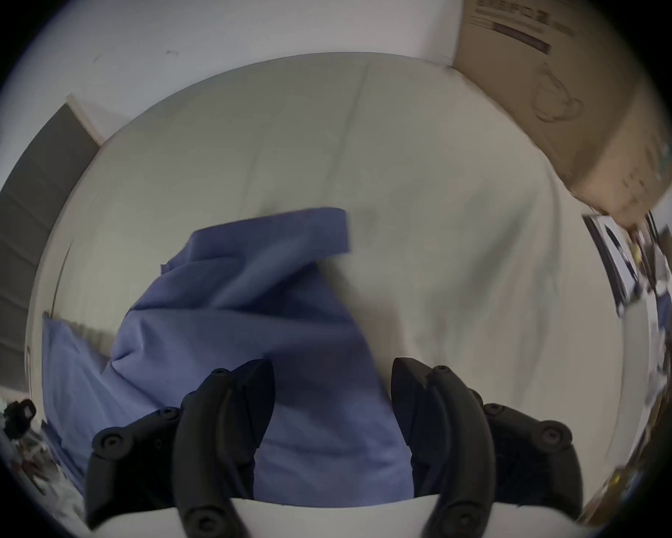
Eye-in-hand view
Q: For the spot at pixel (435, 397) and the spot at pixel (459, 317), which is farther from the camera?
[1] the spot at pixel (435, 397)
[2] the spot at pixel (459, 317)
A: 2
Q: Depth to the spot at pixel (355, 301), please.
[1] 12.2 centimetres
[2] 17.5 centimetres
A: 1
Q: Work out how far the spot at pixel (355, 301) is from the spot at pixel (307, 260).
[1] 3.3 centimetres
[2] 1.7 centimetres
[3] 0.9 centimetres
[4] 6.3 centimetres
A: 4
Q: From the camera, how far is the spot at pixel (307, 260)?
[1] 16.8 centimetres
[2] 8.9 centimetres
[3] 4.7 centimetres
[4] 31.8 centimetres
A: 1
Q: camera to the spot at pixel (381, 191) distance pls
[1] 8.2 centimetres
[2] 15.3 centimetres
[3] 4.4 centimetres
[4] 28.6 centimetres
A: 2
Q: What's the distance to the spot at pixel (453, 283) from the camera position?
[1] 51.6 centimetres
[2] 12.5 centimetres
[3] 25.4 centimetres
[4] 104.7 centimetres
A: 2
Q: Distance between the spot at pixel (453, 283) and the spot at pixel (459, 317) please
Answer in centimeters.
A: 2.3 centimetres.
